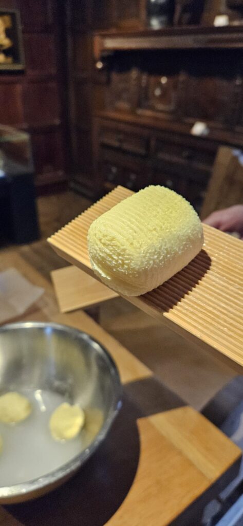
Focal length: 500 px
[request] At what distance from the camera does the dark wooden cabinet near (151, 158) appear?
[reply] 330.6 cm
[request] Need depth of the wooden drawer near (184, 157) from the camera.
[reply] 304.8 cm
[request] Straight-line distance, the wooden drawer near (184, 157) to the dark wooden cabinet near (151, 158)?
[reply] 32.5 cm
